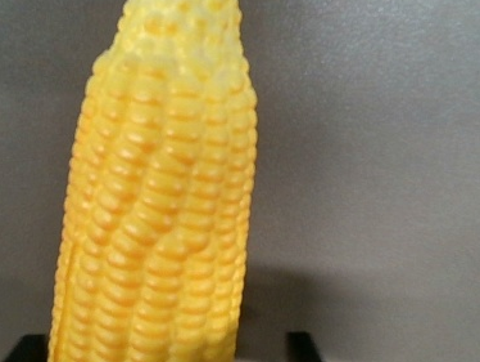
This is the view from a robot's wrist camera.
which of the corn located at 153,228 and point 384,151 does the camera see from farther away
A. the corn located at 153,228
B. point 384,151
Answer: B.
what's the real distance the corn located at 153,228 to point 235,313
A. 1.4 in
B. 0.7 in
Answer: A.
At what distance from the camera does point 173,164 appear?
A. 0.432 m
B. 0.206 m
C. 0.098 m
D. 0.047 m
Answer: C.
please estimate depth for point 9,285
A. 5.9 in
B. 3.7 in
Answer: A.
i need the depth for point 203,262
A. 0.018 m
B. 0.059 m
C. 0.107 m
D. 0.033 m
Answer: C.
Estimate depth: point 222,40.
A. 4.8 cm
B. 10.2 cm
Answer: B.
